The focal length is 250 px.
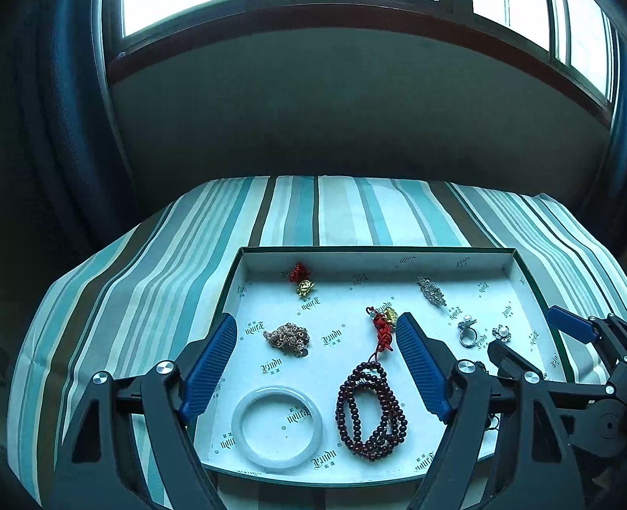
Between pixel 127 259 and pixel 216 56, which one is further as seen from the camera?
pixel 216 56

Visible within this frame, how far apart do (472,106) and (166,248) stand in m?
0.816

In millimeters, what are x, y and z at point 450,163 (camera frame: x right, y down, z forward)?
(419, -281, 641)

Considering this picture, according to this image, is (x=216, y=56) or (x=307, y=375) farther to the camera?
(x=216, y=56)

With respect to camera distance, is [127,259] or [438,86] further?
[438,86]

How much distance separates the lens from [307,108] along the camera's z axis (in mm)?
562

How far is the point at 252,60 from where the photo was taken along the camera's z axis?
0.463m

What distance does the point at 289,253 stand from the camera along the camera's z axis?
0.254 m

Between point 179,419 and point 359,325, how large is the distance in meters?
0.188

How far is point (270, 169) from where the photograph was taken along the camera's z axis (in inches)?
26.84

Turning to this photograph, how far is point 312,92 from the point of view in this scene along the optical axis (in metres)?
0.531

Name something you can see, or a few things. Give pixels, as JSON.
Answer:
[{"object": "windows", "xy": [187, 15]}]

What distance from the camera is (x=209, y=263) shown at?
1.005ft

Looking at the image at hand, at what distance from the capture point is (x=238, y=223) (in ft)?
1.229

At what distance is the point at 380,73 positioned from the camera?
48.4cm

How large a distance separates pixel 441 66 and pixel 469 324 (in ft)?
2.094

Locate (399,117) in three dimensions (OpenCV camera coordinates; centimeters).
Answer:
(23.0, -36.7, 56.3)

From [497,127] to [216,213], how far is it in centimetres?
81.3
